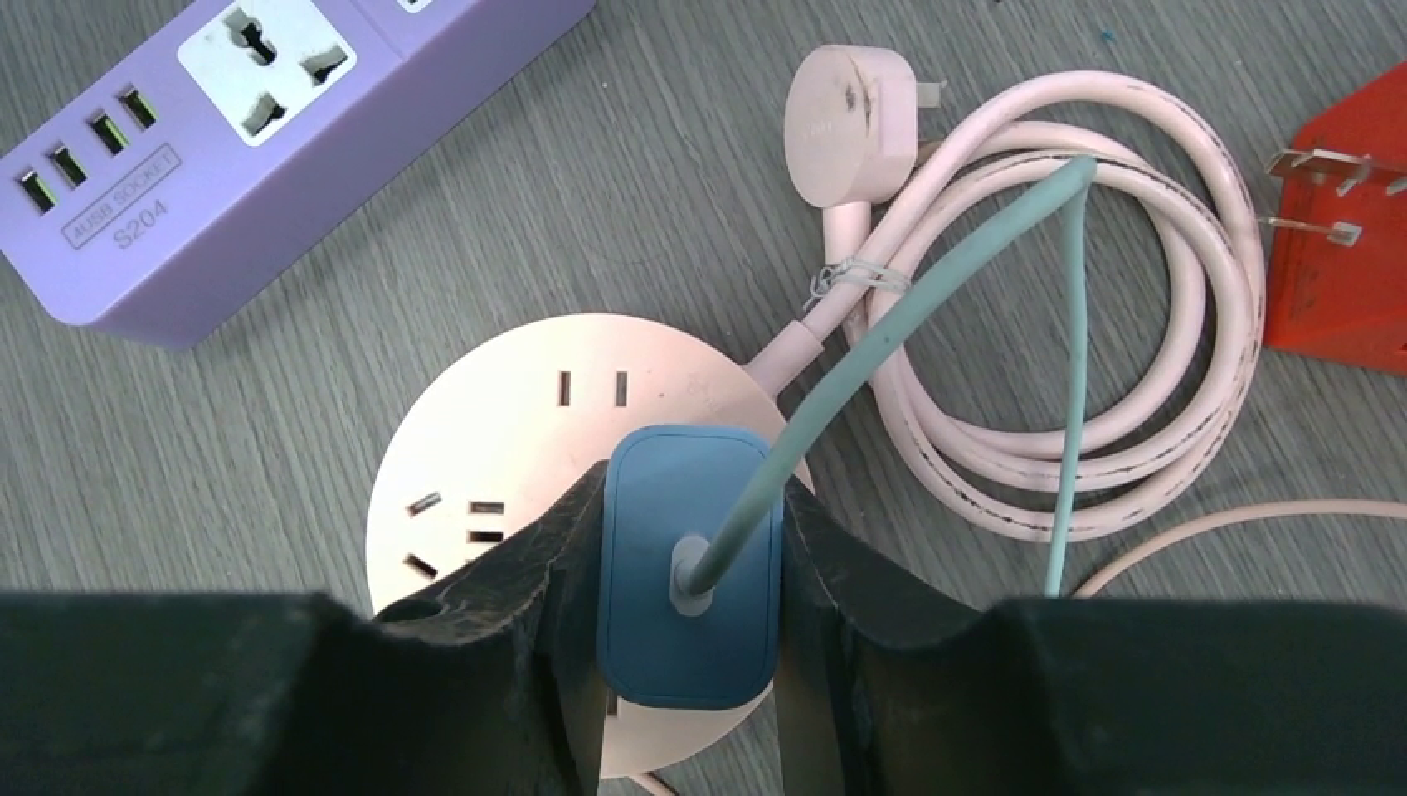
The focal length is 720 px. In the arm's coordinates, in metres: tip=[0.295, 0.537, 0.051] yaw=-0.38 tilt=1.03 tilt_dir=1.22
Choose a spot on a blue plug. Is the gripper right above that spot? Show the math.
Blue plug: pixel (689, 572)
Where the gripper would land: (692, 481)
Gap right in the picture ≈ 0.003 m
Gap up in the picture ≈ -0.015 m
Picture right, in the arm's axes = (cos(yaw), sin(yaw)) = (cos(-0.38), sin(-0.38)) = (0.929, -0.371)
Picture up, in the arm's axes = (-sin(yaw), cos(yaw)) = (0.371, 0.929)
Move = gap right × picture right + gap up × picture up = 0.003 × (0.929, -0.371) + (-0.015) × (0.371, 0.929) = (-0.003, -0.015) m
Goal = tip + move = (0.295, 0.537) + (-0.003, -0.015) = (0.292, 0.522) m
Length of the move = √((-0.003)² + (-0.015)²) = 0.015 m
Lined up (within 0.02 m)? 0.015 < 0.02, so yes
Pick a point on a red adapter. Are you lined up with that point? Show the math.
Red adapter: pixel (1336, 232)
Where the gripper would land: (692, 481)
Gap right in the picture ≈ 0.145 m
Gap up in the picture ≈ 0.056 m
Picture right, in the arm's axes = (cos(yaw), sin(yaw)) = (cos(-0.38), sin(-0.38)) = (0.929, -0.371)
Picture up, in the arm's axes = (-sin(yaw), cos(yaw)) = (0.371, 0.929)
Move = gap right × picture right + gap up × picture up = 0.145 × (0.929, -0.371) + 0.056 × (0.371, 0.929) = (0.155, -0.002) m
Goal = tip + move = (0.295, 0.537) + (0.155, -0.002) = (0.450, 0.535) m
Length of the move = √(0.155² + (-0.002)²) = 0.155 m
Lined up (within 0.02 m)? 0.155 ≥ 0.02, so no
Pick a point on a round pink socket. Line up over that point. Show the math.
Round pink socket: pixel (498, 415)
Where the gripper would land: (692, 481)
Gap right in the picture ≈ -0.044 m
Gap up in the picture ≈ 0.015 m
Picture right, in the arm's axes = (cos(yaw), sin(yaw)) = (cos(-0.38), sin(-0.38)) = (0.929, -0.371)
Picture up, in the arm's axes = (-sin(yaw), cos(yaw)) = (0.371, 0.929)
Move = gap right × picture right + gap up × picture up = -0.044 × (0.929, -0.371) + 0.015 × (0.371, 0.929) = (-0.035, 0.030) m
Goal = tip + move = (0.295, 0.537) + (-0.035, 0.030) = (0.260, 0.567) m
Length of the move = √((-0.035)² + 0.030²) = 0.046 m
Lined up before moving (within 0.02 m)? 0.046 ≥ 0.02, so no
